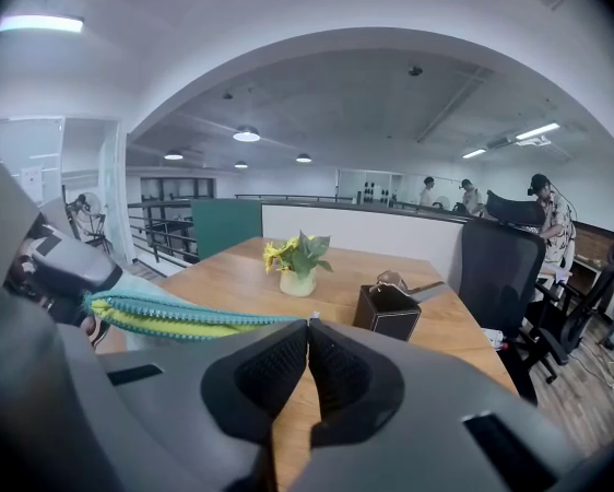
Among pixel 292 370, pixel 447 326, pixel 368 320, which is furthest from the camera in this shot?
pixel 447 326

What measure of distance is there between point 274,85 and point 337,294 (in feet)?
12.35

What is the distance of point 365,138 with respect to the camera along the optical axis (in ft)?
14.20

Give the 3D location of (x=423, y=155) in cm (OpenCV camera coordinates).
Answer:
(352.7, -270.1, 395.6)

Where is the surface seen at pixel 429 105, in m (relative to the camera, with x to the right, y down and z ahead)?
(2.548, -2.882, 2.246)

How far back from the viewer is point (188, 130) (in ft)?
10.16

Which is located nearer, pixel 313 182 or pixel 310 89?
pixel 310 89

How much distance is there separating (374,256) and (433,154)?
5.39 metres

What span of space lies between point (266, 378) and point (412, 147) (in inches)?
232.10

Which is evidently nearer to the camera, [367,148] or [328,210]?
[328,210]

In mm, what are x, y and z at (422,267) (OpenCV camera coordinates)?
(526, 102, 662)

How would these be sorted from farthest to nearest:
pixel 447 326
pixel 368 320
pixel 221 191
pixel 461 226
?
pixel 221 191 > pixel 461 226 > pixel 447 326 > pixel 368 320

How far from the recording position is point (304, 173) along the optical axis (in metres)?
5.24

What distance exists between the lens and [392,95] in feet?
7.55

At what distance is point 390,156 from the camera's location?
14.174 feet

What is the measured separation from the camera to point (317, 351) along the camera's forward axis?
9.5cm

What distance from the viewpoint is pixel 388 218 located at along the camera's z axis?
74.9cm

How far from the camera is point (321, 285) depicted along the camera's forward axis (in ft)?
1.72

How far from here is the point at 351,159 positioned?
474.5cm

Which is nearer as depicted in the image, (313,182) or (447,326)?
(447,326)

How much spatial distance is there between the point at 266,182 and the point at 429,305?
5.64m

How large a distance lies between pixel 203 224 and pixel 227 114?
3552 mm

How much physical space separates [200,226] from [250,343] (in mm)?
1402
